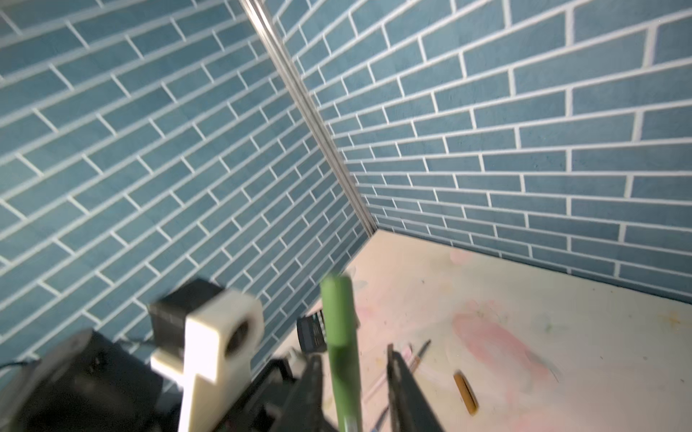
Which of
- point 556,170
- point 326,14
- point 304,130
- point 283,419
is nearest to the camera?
point 283,419

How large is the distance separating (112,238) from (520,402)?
78.1 centimetres

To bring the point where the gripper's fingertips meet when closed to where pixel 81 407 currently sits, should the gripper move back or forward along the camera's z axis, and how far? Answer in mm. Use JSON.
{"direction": "forward", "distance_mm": 30}

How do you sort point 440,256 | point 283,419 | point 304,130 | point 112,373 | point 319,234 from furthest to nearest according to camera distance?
point 319,234, point 304,130, point 440,256, point 112,373, point 283,419

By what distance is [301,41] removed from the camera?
0.570 meters

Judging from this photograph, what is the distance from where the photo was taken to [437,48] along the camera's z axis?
15.09 inches

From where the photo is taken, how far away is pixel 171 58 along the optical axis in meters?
0.503

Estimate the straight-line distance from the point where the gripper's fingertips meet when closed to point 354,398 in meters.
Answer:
0.017

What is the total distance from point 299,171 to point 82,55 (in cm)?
44.9

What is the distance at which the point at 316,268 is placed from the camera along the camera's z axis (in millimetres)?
807

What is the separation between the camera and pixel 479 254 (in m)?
0.599

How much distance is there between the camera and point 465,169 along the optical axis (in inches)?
19.26

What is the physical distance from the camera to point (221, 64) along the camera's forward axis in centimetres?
55.9

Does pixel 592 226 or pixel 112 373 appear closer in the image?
pixel 112 373

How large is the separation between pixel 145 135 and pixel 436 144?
595 millimetres

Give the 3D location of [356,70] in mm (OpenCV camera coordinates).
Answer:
(11, -310, 515)

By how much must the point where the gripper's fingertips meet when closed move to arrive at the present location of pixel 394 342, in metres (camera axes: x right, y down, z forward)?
(0.093, 0.189, 0.442)

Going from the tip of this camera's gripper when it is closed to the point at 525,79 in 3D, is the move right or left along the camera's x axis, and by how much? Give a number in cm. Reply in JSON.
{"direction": "right", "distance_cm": 23.8}

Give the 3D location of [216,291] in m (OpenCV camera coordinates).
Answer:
(-0.070, 0.032, 0.125)

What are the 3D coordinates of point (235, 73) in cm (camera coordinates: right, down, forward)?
(-27.8, -34.2, 57.8)

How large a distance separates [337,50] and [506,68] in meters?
0.336

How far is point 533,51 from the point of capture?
310 millimetres

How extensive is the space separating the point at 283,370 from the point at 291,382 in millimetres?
15

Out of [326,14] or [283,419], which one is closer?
[283,419]

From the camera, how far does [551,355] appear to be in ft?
1.299

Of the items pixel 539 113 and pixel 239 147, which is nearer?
pixel 539 113

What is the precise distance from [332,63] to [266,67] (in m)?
0.193
